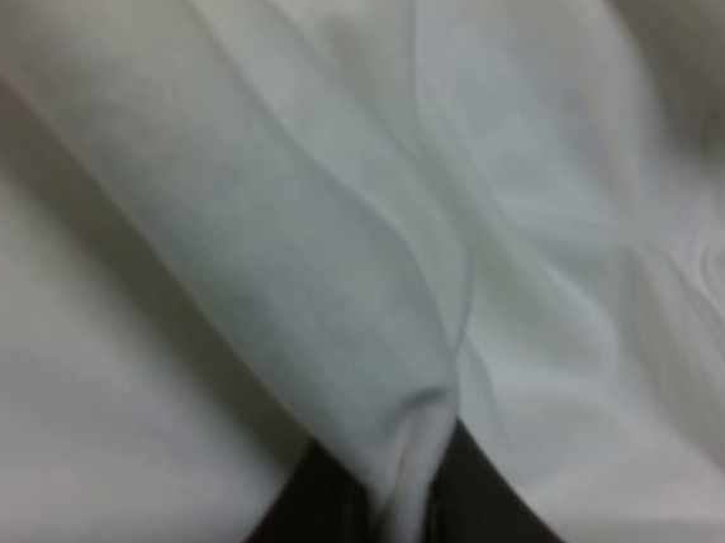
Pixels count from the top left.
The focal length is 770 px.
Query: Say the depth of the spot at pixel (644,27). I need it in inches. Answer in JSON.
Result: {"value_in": 7.0}
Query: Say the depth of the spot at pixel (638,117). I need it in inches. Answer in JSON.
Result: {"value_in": 7.1}
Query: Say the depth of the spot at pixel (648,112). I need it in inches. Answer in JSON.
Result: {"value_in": 7.2}
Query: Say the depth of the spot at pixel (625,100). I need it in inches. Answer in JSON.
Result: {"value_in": 7.0}
